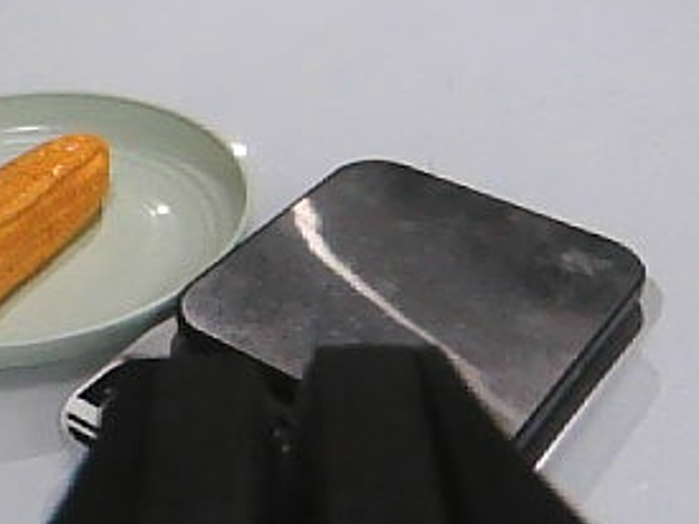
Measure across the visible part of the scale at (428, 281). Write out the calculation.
Actual size ≈ 16.9 cm
Opposite edges: (179, 299), (641, 320)
Apparent size = sqrt((641 - 179)^2 + (320 - 299)^2) = 462 px
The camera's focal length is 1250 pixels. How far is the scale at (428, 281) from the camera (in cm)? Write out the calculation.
Distance = focal length * actual size / apparent size = 1250 * 16.9 / 462 = 45.7 cm
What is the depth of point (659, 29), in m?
0.751
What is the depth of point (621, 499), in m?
0.420
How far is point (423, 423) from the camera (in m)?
0.110
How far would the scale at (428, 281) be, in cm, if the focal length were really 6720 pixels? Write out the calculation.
Distance = focal length * actual size / apparent size = 6720 * 16.9 / 462 = 245.8 cm
